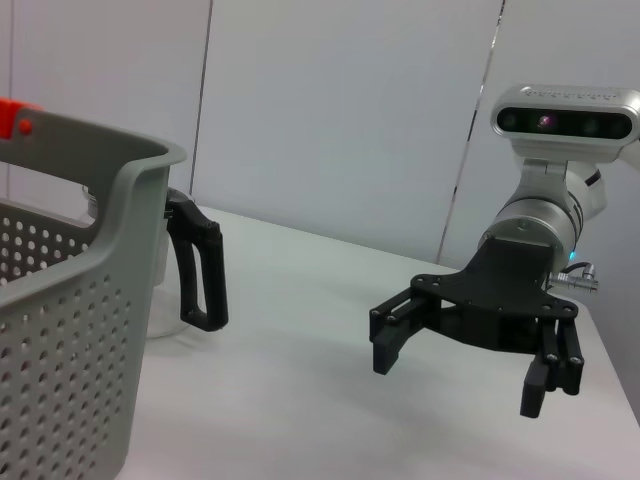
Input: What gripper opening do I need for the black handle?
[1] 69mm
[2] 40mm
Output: [2] 40mm
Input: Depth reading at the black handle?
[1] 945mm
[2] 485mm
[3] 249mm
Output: [2] 485mm
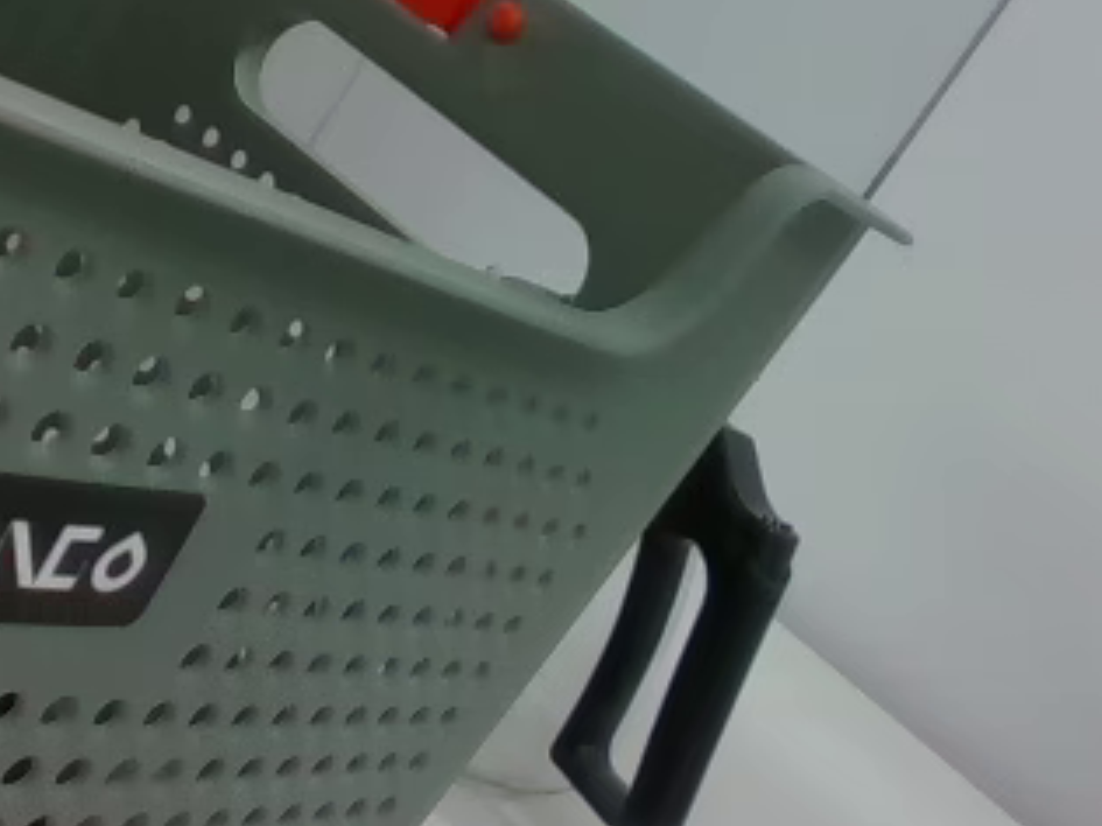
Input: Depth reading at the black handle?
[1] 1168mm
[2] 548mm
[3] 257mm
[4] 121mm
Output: [2] 548mm
